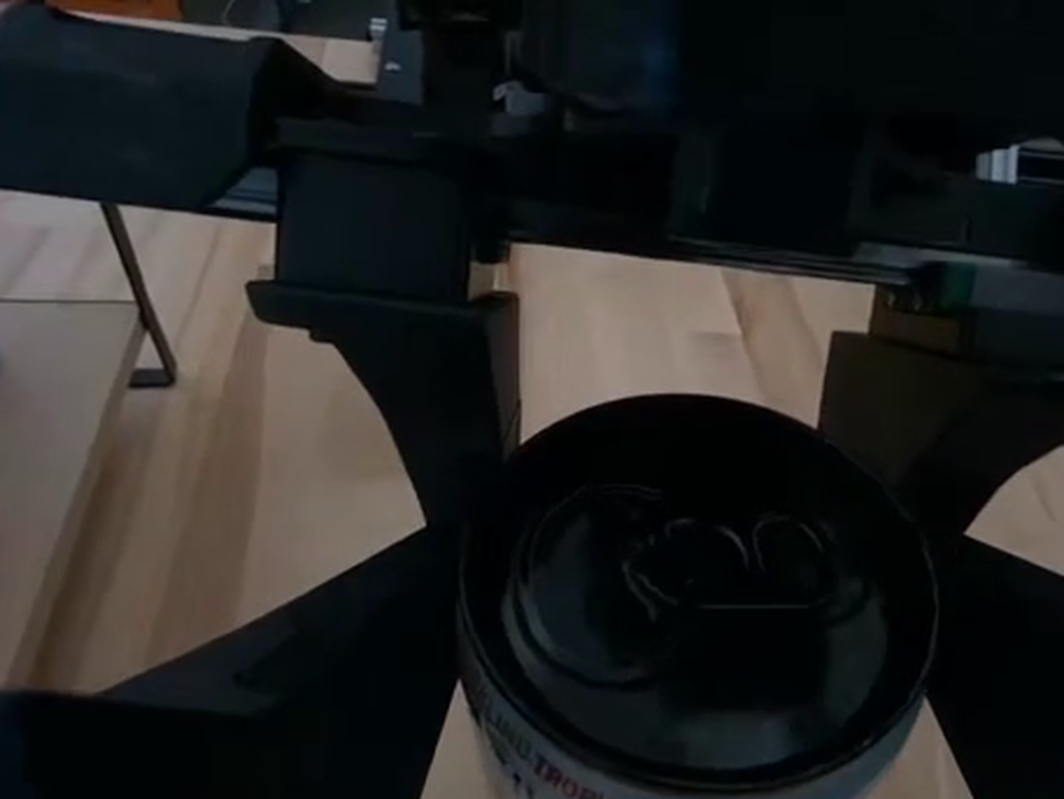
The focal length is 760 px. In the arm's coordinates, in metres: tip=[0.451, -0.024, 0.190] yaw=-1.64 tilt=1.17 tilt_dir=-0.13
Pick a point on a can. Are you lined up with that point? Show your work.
Can: at (701, 585)
Going straight down, the gripper lands at: (696, 558)
Error right in the image ≈ -0.003 m
Error up in the image ≈ -0.016 m
Image right, in the arm's axes = (cos(yaw), sin(yaw)) = (cos(-1.64), sin(-1.64)) = (-0.069, -0.998)
Image up, in the arm's axes = (-sin(yaw), cos(yaw)) = (0.998, -0.069)
Move = error right × image right + error up × image up = -0.003 × (-0.069, -0.998) + (-0.016) × (0.998, -0.069) = (-0.016, 0.004) m
New position = tip + move = (0.451, -0.024) + (-0.016, 0.004) = (0.435, -0.020) m
Distance to move = √((-0.016)² + 0.004²) = 0.016 m
Lined up (within 0.02 m)? 0.016 < 0.02, so yes
